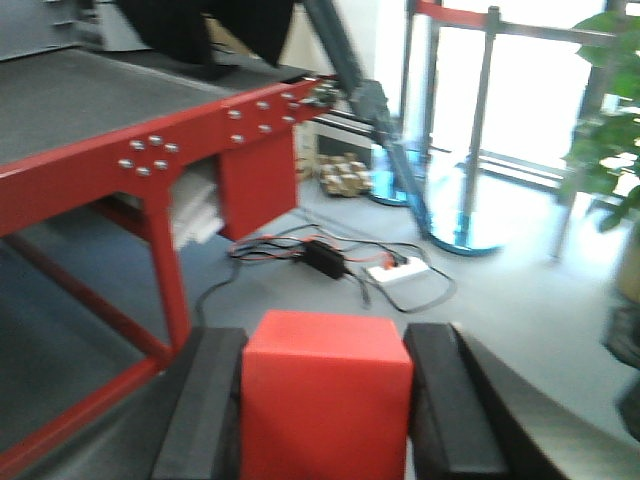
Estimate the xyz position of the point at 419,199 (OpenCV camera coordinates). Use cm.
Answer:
(38.0, -8.4, 187.0)

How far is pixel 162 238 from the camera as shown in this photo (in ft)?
3.359

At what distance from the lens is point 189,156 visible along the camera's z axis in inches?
39.75

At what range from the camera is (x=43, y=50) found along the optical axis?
140.1 cm

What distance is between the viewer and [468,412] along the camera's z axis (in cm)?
8.4

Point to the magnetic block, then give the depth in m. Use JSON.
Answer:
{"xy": [325, 395], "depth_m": 0.096}

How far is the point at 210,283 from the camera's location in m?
1.723

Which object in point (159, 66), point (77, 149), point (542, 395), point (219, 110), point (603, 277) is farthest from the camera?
point (603, 277)

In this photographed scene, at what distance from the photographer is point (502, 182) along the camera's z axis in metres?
2.455

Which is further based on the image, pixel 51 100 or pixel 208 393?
pixel 51 100

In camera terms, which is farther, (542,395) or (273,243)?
(273,243)

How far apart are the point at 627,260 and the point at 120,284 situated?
5.642 feet

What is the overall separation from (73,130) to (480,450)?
3.242 ft

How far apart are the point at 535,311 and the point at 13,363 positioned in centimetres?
157.8

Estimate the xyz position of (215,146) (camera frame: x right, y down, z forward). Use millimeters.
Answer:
(-221, -161, 1053)

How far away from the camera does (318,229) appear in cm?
203.9

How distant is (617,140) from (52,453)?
5.313 feet

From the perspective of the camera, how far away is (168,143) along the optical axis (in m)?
0.960
